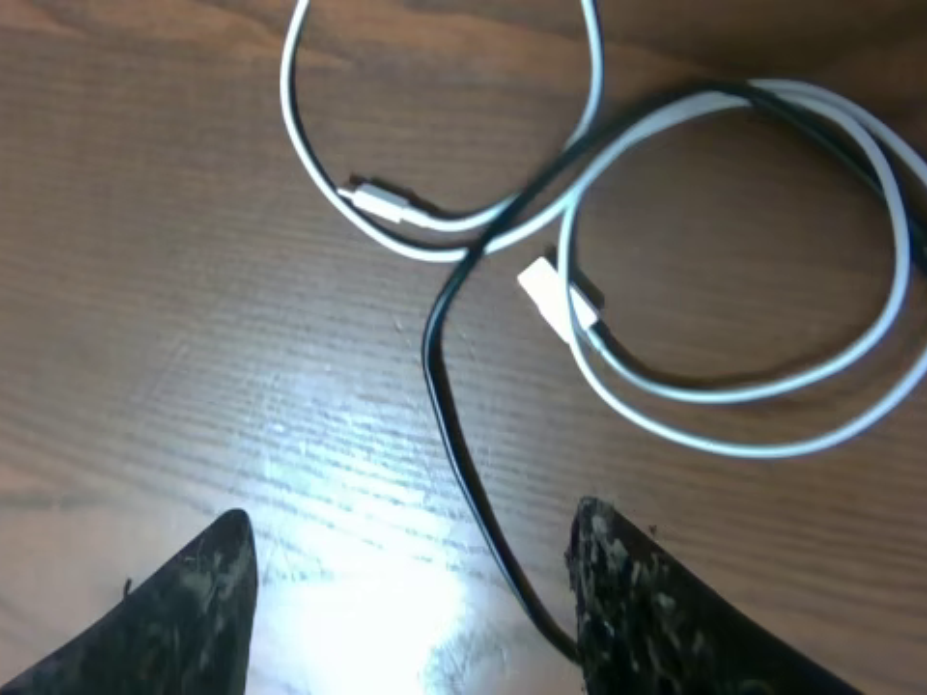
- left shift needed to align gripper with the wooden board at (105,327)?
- yes
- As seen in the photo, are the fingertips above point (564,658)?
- Yes.
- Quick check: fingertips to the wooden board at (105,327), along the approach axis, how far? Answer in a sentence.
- The approach-axis offset between the TCP and the wooden board at (105,327) is 6.0 inches.
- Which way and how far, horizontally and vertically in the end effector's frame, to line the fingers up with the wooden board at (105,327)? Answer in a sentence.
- To center the wooden board at (105,327) on the tool axis, the gripper moves 4.5 inches left and 0.9 inches down.
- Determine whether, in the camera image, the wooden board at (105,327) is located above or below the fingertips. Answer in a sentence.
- In the camera image, the wooden board at (105,327) is above the fingertips.
